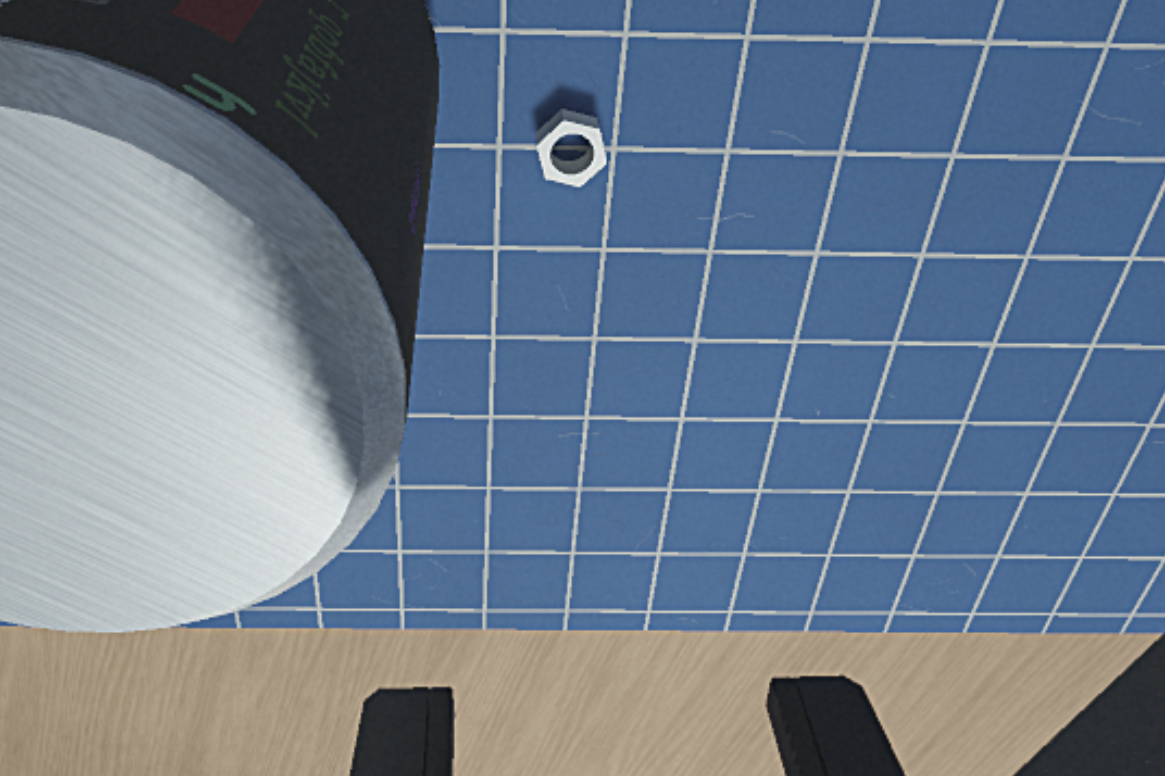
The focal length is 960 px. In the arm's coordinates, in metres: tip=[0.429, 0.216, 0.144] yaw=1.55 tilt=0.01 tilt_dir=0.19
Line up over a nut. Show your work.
Nut: pixel (579, 166)
Going straight down, the gripper lands at: (541, 172)
Error right in the image ≈ 0.008 m
Error up in the image ≈ 0.002 m
Image right, in the arm's axes = (cos(yaw), sin(yaw)) = (cos(1.55), sin(1.55)) = (0.021, 1.000)
Image up, in the arm's axes = (-sin(yaw), cos(yaw)) = (-1.000, 0.021)
Move = error right × image right + error up × image up = 0.008 × (0.021, 1.000) + 0.002 × (-1.000, 0.021) = (-0.002, 0.008) m
Target = tip + move = (0.429, 0.216) + (-0.002, 0.008) = (0.427, 0.224) m
Length of the move = √((-0.002)² + 0.008²) = 0.008 m
Lined up before moving (within 0.02 m)? 0.008 < 0.02, so yes
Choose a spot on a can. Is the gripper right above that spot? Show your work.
Can: pixel (118, 257)
Going straight down, the gripper lands at: (541, 172)
Error right in the image ≈ -0.044 m
Error up in the image ≈ 0.042 m, after correcting for the viewing angle (in raw pixels, the point is below the landing spot)
Image right, in the arm's axes = (cos(yaw), sin(yaw)) = (cos(1.55), sin(1.55)) = (0.021, 1.000)
Image up, in the arm's axes = (-sin(yaw), cos(yaw)) = (-1.000, 0.021)
Move = error right × image right + error up × image up = -0.044 × (0.021, 1.000) + 0.042 × (-1.000, 0.021) = (-0.043, -0.043) m
Target = tip + move = (0.429, 0.216) + (-0.043, -0.043) = (0.386, 0.173) m
Length of the move = √((-0.043)² + (-0.043)²) = 0.061 m
Lined up (within 0.02 m)? 0.061 ≥ 0.02, so no
